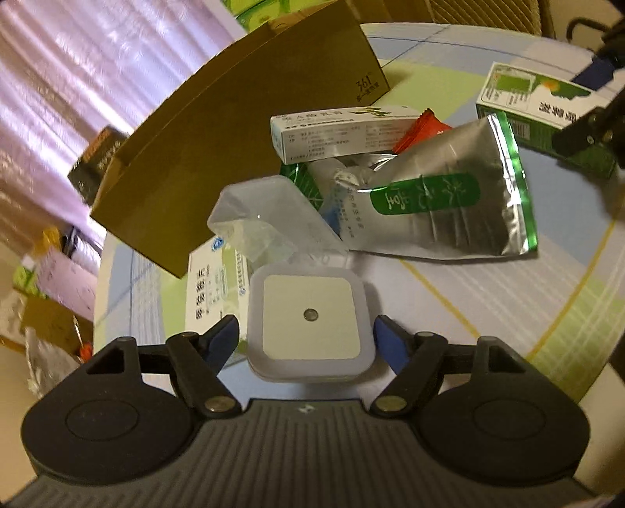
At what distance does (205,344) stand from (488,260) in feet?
0.582

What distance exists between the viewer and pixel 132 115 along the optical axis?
1.246 metres

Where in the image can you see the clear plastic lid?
[270, 219]

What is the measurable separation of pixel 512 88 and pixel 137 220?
1.266 feet

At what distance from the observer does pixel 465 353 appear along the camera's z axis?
9.1 cm

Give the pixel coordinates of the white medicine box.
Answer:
(213,291)

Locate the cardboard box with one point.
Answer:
(250,129)

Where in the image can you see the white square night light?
(311, 326)

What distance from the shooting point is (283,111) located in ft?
0.964

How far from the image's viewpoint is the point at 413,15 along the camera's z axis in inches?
31.54

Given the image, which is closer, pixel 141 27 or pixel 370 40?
pixel 370 40

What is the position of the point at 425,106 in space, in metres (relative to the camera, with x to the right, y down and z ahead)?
(0.142, -0.173, 0.299)

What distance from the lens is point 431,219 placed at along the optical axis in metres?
0.170

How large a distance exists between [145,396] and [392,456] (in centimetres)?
6.5

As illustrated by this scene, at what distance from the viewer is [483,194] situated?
0.153m

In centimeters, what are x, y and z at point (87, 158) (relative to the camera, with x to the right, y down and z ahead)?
(-54.5, -22.6, 53.8)

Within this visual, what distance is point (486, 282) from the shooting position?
0.162 m

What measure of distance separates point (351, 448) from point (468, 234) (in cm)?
15.2

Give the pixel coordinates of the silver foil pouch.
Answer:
[441, 199]

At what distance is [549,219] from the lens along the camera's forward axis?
0.153 metres

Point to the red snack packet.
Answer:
(424, 127)

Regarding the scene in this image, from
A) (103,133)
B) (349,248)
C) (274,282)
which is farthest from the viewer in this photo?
(103,133)

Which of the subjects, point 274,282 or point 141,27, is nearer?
point 274,282
